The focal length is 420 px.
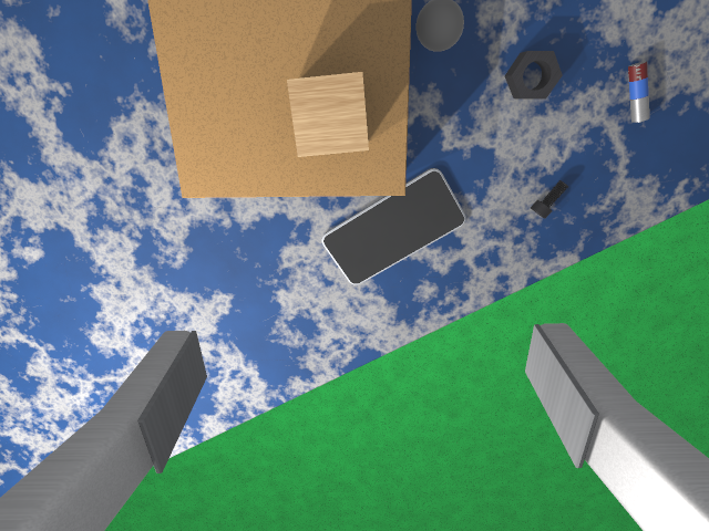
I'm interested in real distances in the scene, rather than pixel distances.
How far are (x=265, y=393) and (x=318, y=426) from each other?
1130 mm

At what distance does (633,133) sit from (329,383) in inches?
50.06

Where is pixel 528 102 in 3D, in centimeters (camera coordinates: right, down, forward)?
(16.4, -15.4, 39.5)

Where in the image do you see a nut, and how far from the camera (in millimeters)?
[546,79], 375 millimeters

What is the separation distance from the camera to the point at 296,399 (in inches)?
60.03

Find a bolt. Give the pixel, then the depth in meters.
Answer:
[548, 199], 0.417 meters

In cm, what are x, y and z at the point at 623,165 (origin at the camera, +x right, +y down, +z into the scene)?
(26.6, -9.9, 41.6)

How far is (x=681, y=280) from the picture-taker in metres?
1.32

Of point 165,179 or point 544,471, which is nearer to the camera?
point 165,179

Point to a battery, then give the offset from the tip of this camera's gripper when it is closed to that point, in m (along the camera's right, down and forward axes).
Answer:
(638, 92), offset (0.253, -0.180, 0.263)

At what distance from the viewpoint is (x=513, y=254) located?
0.45m

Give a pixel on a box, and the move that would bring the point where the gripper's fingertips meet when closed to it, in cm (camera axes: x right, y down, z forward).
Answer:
(248,95), offset (-8.4, -15.5, 20.8)

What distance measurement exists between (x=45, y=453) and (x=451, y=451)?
138.1 centimetres

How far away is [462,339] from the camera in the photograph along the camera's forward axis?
1414mm

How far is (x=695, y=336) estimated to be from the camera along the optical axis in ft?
4.58

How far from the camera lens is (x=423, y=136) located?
40.8 cm

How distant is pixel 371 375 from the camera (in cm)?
147.8

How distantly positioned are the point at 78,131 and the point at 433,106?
348 millimetres

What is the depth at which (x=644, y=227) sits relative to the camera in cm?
44.0

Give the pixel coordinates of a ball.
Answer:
(440, 24)

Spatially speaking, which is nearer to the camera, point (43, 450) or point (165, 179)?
point (165, 179)

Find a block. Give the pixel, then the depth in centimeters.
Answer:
[328,114], 28.1 centimeters

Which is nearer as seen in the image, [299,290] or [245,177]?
[245,177]
